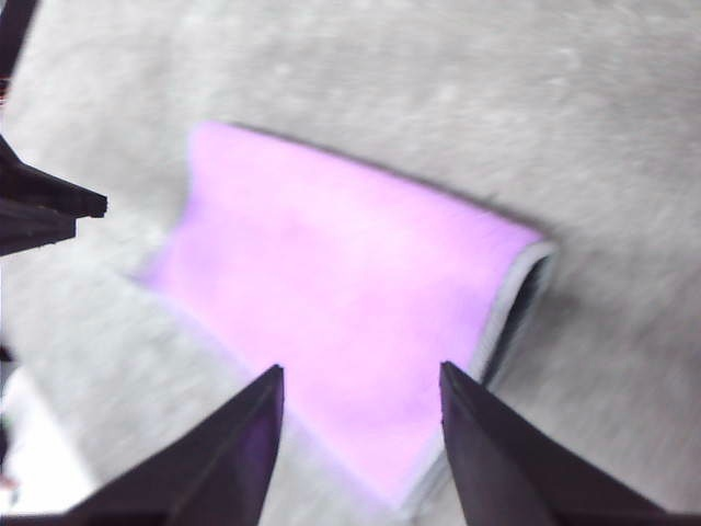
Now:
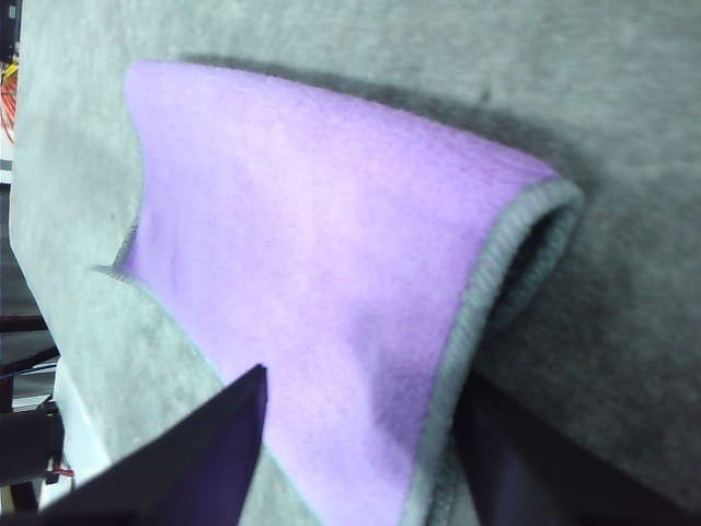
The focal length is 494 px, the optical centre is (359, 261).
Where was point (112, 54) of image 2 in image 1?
[149, 106]
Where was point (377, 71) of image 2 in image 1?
[416, 168]
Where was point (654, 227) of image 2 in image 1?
[586, 278]
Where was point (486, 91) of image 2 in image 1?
[494, 192]
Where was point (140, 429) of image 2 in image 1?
[132, 430]
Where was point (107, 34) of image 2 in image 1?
[146, 89]
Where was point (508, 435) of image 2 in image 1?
on the gripper
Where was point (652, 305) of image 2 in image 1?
[583, 320]
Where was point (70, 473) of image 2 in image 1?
[14, 487]
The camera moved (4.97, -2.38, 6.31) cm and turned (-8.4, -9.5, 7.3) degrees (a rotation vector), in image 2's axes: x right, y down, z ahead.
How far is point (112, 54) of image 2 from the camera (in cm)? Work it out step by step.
Match in image 1: (149, 106)
Lens distortion: small
Corrected for the turn = (149, 106) rotated by (8.4, 9.5, -7.3) degrees = (210, 57)
Shift in x = 210 - 112 = 98 px
Pixels from centre = 210 - 359 = -149 px
Depth = (focal length * move right - pixels from centre * move ahead) / shift = (494 * 4.97 - (-149) * 6.31) / 98 = (2455.18 - (-940.19)) / 98 = 3395.37 / 98 = 34.6 cm
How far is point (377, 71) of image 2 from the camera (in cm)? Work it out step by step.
Match in image 1: (416, 168)
Lens distortion: small
Corrected for the turn = (416, 168) rotated by (8.4, 9.5, -7.3) degrees = (487, 73)
Shift in x = 487 - 377 = 110 px
Pixels from centre = 487 - 359 = 128 px
Depth = (focal length * move right - pixels from centre * move ahead) / shift = (494 * 4.97 - 128 * 6.31) / 110 = (2455.18 - 807.68) / 110 = 1647.5 / 110 = 15.0 cm
